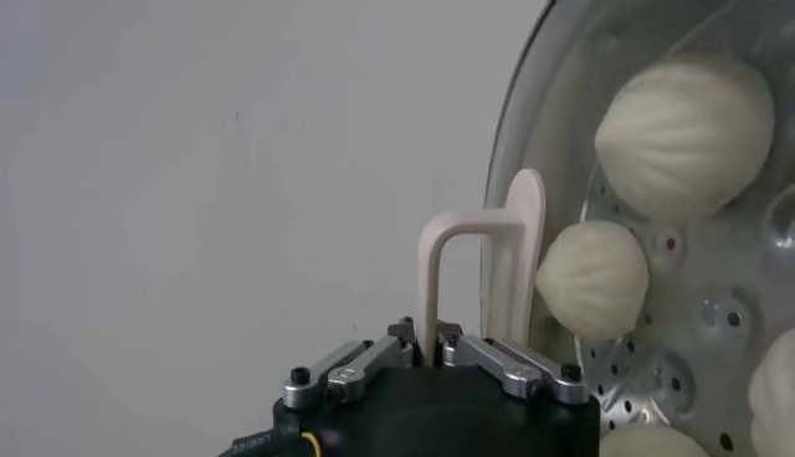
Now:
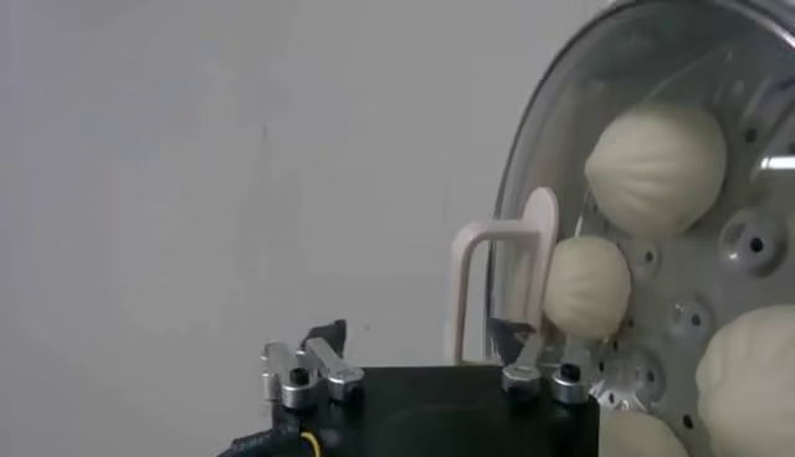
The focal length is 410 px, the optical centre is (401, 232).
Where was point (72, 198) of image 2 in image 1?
[37, 181]
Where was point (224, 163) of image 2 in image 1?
[203, 141]
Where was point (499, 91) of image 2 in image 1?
[505, 59]
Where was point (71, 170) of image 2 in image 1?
[34, 151]
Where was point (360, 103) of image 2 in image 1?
[352, 74]
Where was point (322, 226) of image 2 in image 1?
[312, 210]
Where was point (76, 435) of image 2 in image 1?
[53, 437]
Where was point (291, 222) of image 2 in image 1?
[278, 206]
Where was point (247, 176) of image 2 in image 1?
[229, 156]
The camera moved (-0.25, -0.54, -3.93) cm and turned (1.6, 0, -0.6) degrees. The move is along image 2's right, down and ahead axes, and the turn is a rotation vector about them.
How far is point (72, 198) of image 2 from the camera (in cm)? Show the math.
Same point in image 1: (37, 181)
Lens distortion: small
Corrected for the turn = (37, 181) rotated by (-1.6, 0, 0.6) degrees = (39, 189)
Disparity in x = 39 - 72 = -33 px
Pixels from centre = 39 - 401 = -362 px
Depth = (focal length * move right - pixels from centre * move ahead) / disparity = (410 * (-0.25) - (-362) * (-3.93)) / (-33) = (-102.5 - 1422.66) / (-33) = -1525.16 / (-33) = 46.2 cm
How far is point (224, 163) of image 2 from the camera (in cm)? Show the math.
Same point in image 1: (203, 141)
Lens distortion: small
Corrected for the turn = (203, 141) rotated by (-1.6, 0, 0.6) degrees = (205, 151)
Disparity in x = 205 - 224 = -19 px
Pixels from centre = 205 - 401 = -196 px
Depth = (focal length * move right - pixels from centre * move ahead) / disparity = (410 * (-0.25) - (-196) * (-3.93)) / (-19) = (-102.5 - 770.28) / (-19) = -872.78 / (-19) = 45.9 cm
